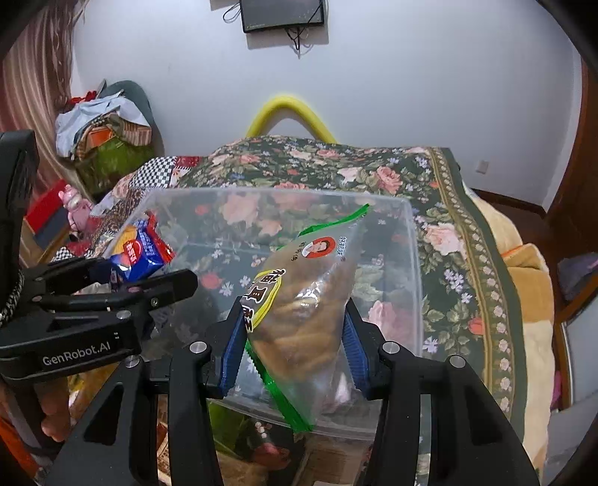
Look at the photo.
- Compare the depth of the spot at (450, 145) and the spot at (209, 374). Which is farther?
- The spot at (450, 145)
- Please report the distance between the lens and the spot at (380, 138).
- 1142 mm
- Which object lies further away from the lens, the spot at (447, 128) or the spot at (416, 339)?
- The spot at (447, 128)
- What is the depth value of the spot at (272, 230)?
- 218 mm
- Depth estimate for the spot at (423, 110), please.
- 945 mm
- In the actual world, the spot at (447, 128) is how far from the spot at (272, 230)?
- 1367 mm
